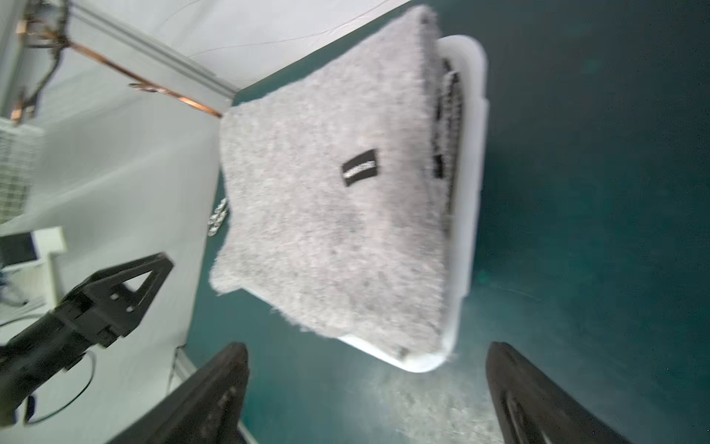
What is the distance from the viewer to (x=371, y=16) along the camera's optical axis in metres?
0.458

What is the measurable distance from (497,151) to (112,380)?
928 mm

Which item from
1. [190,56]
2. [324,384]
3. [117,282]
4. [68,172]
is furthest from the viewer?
[190,56]

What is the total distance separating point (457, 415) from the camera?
0.852ft

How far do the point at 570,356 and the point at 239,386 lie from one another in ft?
0.874

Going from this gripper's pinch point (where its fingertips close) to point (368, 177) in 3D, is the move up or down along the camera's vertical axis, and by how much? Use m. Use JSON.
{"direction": "up", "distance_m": 0.081}

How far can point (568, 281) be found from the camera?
0.225 m

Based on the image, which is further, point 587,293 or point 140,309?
point 140,309

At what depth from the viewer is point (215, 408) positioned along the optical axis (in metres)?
0.080

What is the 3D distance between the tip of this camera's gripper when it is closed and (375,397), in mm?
274

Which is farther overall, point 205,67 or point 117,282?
point 205,67

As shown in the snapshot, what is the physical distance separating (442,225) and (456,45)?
0.151m

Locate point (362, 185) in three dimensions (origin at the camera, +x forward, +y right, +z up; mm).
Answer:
(190, 5, 25)

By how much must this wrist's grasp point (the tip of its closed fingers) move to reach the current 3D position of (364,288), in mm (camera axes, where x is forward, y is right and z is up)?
(89, 2, 4)

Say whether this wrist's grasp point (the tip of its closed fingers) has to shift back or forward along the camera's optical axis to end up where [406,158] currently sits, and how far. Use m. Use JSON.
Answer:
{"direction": "forward", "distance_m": 0.071}

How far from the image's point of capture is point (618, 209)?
0.213 meters

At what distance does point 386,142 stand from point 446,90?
75mm

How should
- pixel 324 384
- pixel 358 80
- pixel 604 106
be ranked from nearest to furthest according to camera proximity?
pixel 358 80 < pixel 604 106 < pixel 324 384

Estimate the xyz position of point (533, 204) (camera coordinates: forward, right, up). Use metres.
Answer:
(0.251, 0.179, 0.015)

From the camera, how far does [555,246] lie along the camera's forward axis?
23.5 centimetres

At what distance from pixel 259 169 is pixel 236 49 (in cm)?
48.1

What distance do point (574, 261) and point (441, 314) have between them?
0.523 ft

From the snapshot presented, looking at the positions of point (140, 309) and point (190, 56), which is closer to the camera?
point (140, 309)

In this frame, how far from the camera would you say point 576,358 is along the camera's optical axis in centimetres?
21.3

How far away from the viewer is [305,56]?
582 millimetres

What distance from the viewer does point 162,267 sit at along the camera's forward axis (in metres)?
0.330

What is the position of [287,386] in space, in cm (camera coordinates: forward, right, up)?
(41.1, -11.3, -25.7)
